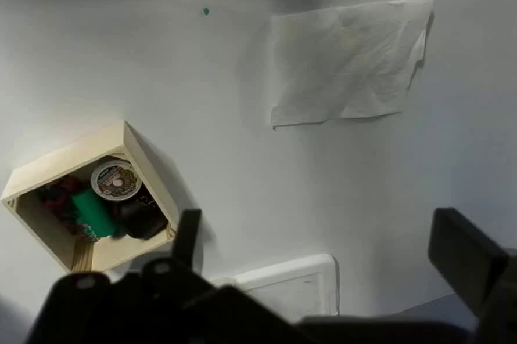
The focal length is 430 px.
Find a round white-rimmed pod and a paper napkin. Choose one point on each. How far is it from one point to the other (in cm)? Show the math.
Round white-rimmed pod: pixel (116, 180), depth ≈ 43.9 cm
Paper napkin: pixel (347, 62), depth ≈ 48.4 cm
Gap in the image plane ≈ 28.3 cm
Depth gap = 48.4 − 43.9 = 4.5 cm
Distance = √(gap in the image plane² + depth gap²) = √(28.3² + 4.5²) = 28.7 cm
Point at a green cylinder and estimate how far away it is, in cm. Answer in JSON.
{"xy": [93, 213], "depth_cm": 46.8}
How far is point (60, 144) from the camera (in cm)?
45.8
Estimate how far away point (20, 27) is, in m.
0.395
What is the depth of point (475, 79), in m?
0.535
